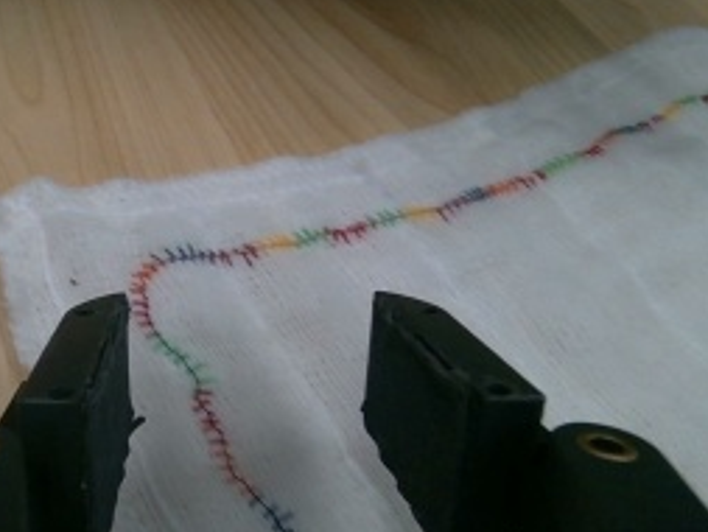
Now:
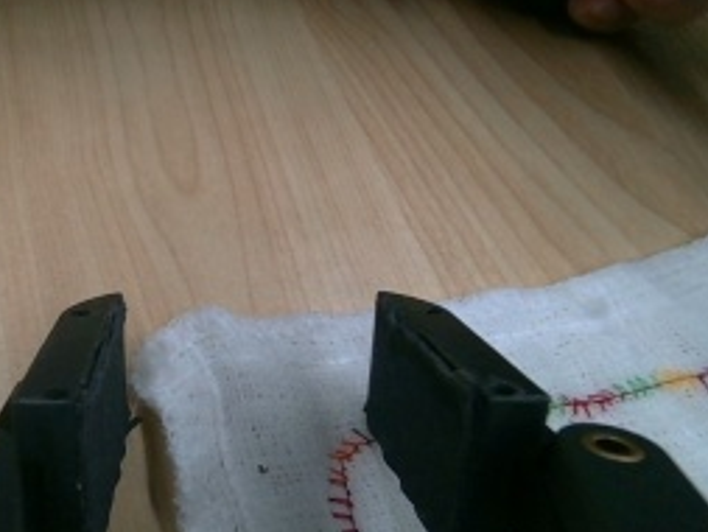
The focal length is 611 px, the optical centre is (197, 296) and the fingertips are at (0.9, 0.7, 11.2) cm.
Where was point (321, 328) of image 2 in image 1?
[134, 190]
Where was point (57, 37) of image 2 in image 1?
out of view
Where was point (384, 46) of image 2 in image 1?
out of view
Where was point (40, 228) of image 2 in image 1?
out of view
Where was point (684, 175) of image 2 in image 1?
[451, 72]
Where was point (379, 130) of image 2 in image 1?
[196, 51]
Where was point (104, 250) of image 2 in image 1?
out of view
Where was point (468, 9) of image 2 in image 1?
out of view
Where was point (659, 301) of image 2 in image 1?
[413, 160]
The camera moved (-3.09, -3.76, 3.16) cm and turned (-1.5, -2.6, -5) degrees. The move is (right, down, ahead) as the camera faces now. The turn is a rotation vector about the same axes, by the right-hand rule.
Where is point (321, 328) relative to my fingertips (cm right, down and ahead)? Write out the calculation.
Same point in image 1: (134, 190)
Lens distortion: small
With the camera's turn undone = (134, 190) rotated by (1.5, 2.6, 5) degrees = (172, 170)
Parallax in y = 170 - 328 = -158 px
Pixels from centre = 170 - 296 = -126 px
Depth = (focal length · move down - pixels from centre · move ahead) / parallax = (611 · (-3.76) - (-126) · 3.16) / (-158) = (-2297.36 - (-398.16)) / (-158) = -1899.2 / (-158) = 12.0 cm
Right of the camera = (x - centre x) · depth / focal length = (321 - 197) · 12.0 / 611 = 2.4 cm
Down from the camera = (y - centre y) · depth / focal length = (328 - 296) · 12.0 / 611 = 0.6 cm
Offset = (right, down, depth) - fingertips = (2.4, 0.6, 12.0) - (0.9, 0.7, 11.2) = (1.5, -0.1, 0.8) cm
Between the fingers? maybe
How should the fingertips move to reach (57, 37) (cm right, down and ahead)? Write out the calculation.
Same point in image 1: out of view, so can't triangulate
Depth by eye ≈ 15.3 cm
Right of the camera = (x - centre x) · depth / focal length = (57 - 197) · 15.3 / 611 = -3.5 cm
Down from the camera = (y - centre y) · depth / focal length = (37 - 296) · 15.3 / 611 = -6.5 cm
Offset = (right, down, depth) - fingertips = (-3.5, -6.5, 15.3) - (0.9, 0.7, 11.2) = (-4.4, -7.2, 4.1) cm
Between the fingers? no
